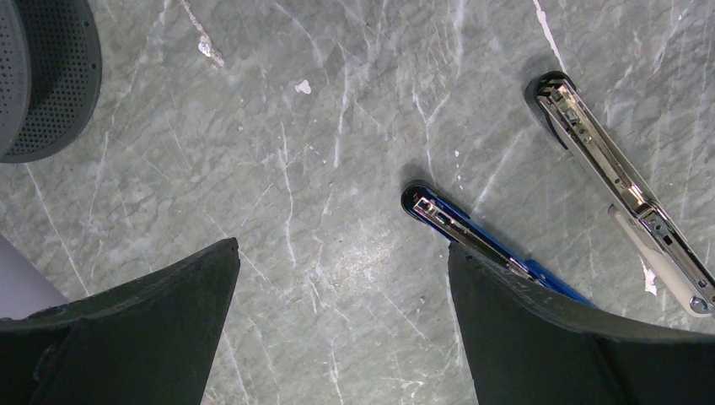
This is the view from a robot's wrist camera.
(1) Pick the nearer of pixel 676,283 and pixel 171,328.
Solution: Pixel 171,328
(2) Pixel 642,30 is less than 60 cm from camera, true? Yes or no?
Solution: Yes
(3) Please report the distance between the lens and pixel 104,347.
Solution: 7.0 cm
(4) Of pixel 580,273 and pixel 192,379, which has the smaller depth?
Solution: Pixel 192,379
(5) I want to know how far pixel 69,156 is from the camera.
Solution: 31.7 cm
